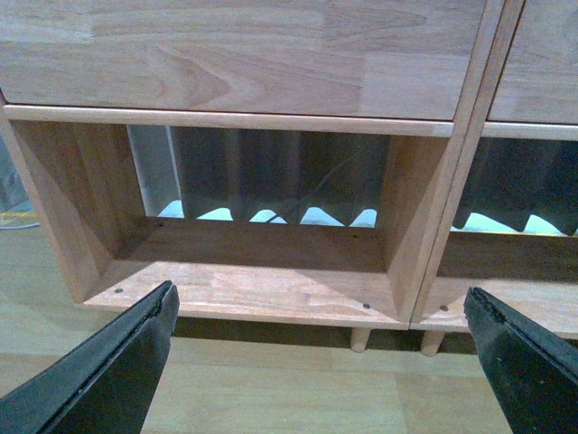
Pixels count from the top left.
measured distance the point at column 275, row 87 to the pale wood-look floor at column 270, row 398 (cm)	51.7
